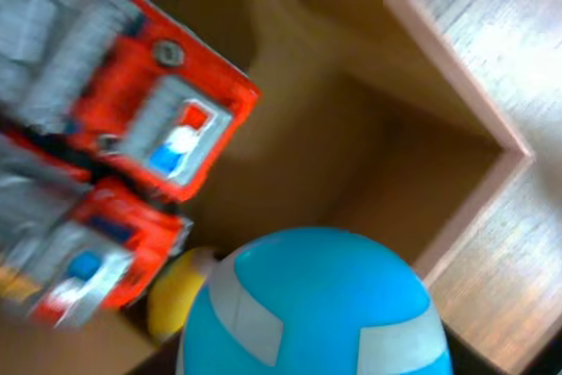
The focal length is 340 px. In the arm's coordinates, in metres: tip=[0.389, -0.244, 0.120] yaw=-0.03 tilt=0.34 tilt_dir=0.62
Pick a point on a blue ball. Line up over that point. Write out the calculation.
Blue ball: at (312, 303)
Going straight down, the gripper lands at: (262, 193)
Gap right in the image ≈ -0.007 m, ignoring height (the point only appears right of the landing spot because of the viewpoint)
Gap up in the image ≈ 0.018 m, ignoring height (the point only appears below the landing spot because of the viewpoint)
Image right, in the arm's axes = (cos(yaw), sin(yaw)) = (cos(-0.03), sin(-0.03)) = (1.000, -0.030)
Image up, in the arm's axes = (-sin(yaw), cos(yaw)) = (0.030, 1.000)
Move = gap right × image right + gap up × image up = -0.007 × (1.000, -0.030) + 0.018 × (0.030, 1.000) = (-0.006, 0.018) m
New position = tip + move = (0.389, -0.244) + (-0.006, 0.018) = (0.383, -0.226) m
Distance to move = √((-0.006)² + 0.018²) = 0.019 m
Lined up before the move (within 0.02 m)? 0.019 < 0.02, so yes
